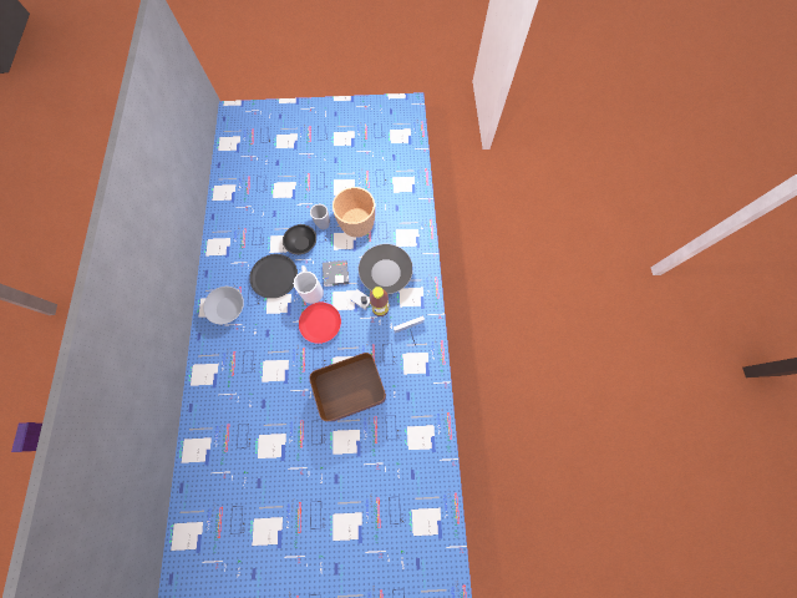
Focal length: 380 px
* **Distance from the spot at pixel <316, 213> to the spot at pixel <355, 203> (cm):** 13.7
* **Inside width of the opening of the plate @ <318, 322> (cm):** 13.1
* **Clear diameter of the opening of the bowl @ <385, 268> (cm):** 17.4
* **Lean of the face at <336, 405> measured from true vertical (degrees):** 90
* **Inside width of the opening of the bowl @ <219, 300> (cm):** 12.1
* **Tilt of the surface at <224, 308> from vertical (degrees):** 89
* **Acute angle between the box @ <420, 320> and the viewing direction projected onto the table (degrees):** 69
